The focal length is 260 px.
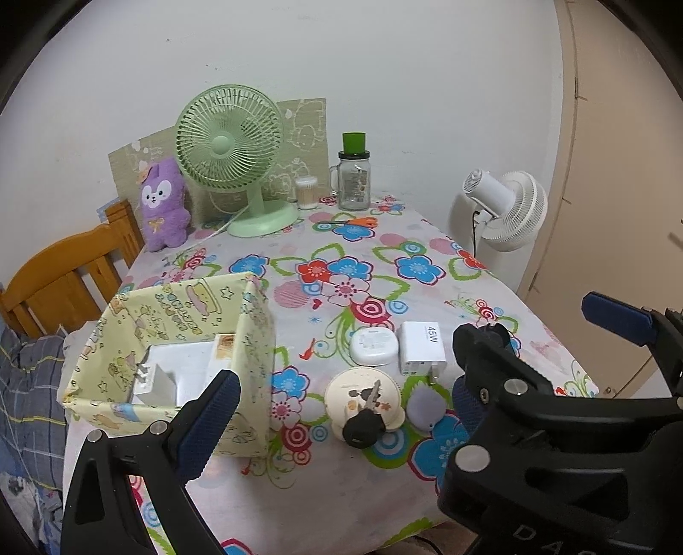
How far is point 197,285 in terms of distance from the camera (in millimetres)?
245

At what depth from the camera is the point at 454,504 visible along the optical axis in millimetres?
44

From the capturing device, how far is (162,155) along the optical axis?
468mm

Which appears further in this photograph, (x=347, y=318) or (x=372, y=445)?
(x=347, y=318)

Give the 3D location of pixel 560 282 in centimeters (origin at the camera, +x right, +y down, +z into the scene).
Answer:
(106.8, -7.8, 97.2)

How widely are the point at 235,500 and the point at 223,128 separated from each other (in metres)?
0.51

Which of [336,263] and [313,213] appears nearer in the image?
[336,263]

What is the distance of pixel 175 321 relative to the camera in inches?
10.34

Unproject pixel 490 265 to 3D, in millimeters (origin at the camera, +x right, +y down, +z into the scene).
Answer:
(701, -158, 1117)

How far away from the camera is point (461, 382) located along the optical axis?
0.09m

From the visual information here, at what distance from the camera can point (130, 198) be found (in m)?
0.49

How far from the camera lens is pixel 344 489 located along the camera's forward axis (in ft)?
0.58

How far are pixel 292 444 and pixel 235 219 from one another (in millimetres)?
512

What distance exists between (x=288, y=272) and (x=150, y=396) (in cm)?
28.2

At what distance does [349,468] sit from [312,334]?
16.7cm

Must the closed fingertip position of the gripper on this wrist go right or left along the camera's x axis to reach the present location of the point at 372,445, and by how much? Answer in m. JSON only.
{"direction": "right", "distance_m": 0.026}

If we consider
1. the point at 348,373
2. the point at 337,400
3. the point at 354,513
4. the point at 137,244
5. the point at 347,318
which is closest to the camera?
the point at 354,513

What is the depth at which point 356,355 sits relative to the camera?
0.896 feet

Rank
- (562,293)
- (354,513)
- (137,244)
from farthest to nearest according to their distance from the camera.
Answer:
1. (562,293)
2. (137,244)
3. (354,513)

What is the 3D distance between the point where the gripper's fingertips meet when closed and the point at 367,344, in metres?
0.15

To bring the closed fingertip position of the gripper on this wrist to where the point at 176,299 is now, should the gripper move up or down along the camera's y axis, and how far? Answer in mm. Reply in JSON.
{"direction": "up", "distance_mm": 34}

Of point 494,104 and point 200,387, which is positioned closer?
point 200,387

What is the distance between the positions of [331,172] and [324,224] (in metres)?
0.21

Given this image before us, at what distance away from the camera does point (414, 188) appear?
762mm

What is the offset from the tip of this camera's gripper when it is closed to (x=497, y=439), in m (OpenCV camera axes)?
(0.037, -0.001, -0.082)

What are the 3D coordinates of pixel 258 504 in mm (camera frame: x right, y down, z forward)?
(-73, 176, 164)

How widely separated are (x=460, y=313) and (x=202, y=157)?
1.620 feet
